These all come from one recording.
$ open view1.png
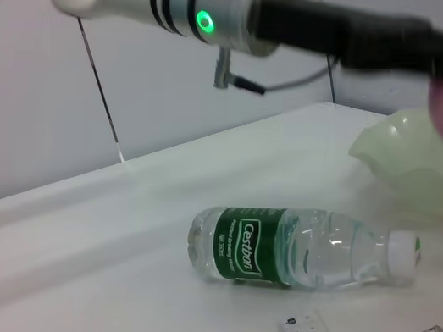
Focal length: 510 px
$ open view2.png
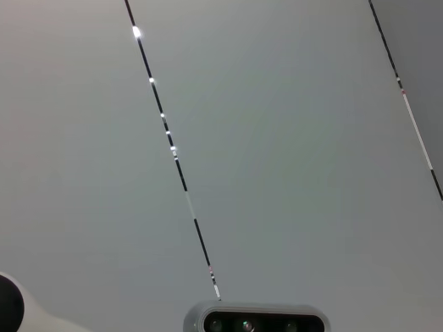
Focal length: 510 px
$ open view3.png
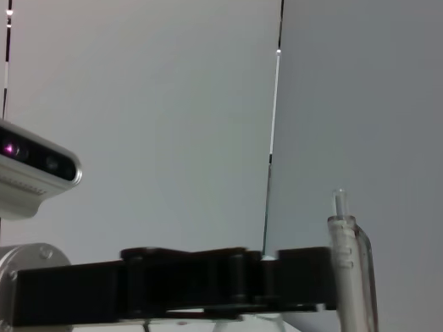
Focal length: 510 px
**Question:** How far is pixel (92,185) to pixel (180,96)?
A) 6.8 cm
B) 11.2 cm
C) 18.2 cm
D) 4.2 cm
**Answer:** C)

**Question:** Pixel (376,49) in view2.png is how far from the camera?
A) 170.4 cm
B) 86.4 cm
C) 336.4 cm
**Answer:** B)

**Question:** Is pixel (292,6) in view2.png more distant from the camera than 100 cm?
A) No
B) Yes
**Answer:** A)

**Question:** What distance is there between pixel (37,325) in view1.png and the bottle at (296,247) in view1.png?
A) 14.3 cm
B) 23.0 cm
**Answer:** B)

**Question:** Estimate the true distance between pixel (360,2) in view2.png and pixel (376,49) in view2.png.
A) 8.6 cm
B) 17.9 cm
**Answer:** A)

